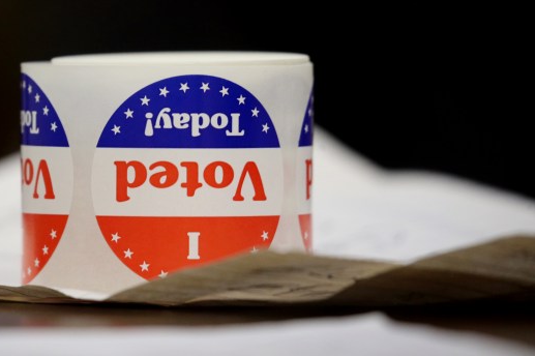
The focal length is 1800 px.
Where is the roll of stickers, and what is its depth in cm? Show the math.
Pixel: (161, 164)
Opposite edges: (21, 199), (310, 128)
Size in the image = sqrt((310 - 21)^2 + (199 - 128)^2) = 298 px
Real size: about 7.4 cm
Distance = focal length * real size / size in the image = 1800 * 7.4 / 298 = 44.7 cm
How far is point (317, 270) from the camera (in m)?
0.41
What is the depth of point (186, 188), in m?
0.44
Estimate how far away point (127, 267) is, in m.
0.45
